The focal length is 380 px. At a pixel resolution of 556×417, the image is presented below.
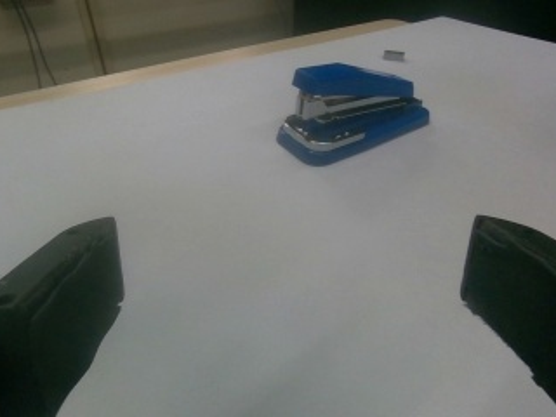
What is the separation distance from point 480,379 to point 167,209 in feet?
0.617

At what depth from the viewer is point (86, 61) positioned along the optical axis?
131.6 cm

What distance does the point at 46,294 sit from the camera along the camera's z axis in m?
0.058

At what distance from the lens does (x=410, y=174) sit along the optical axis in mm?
278

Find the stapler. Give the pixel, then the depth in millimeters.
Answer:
(353,113), 295 millimeters

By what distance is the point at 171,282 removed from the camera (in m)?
0.195

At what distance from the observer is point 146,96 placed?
1.208 ft

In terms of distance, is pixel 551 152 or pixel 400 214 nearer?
pixel 400 214

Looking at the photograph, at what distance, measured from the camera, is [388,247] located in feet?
0.726

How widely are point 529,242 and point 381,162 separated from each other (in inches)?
8.58

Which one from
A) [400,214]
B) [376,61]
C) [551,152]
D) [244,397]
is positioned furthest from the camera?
[376,61]

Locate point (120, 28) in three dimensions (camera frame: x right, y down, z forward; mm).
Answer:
(-578, -661, 1343)

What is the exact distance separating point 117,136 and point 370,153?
20.7cm

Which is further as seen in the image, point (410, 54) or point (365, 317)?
point (410, 54)

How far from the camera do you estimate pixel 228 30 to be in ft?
5.266

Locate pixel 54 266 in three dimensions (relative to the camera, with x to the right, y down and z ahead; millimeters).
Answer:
(-38, 10, 62)

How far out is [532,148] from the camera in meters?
0.312

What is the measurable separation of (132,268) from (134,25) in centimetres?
144.8
